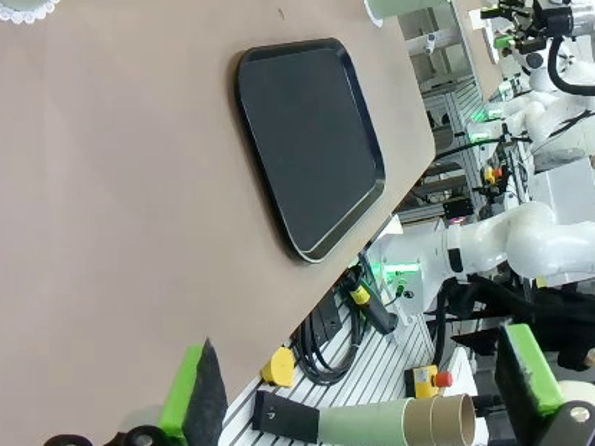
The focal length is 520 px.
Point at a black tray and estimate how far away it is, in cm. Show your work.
Pixel: (314, 142)
Edge pixels: (282, 45), (344, 233)
Span in the image = sqrt((344 - 282)^2 + (233 - 45)^2) = 198 px
True span ≈ 26.0 cm
Depth = focal length * true span / span in the image = 520 * 26.0 / 198 = 68.3 cm
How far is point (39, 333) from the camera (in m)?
0.279
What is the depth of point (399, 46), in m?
1.157
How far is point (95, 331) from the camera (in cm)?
32.2
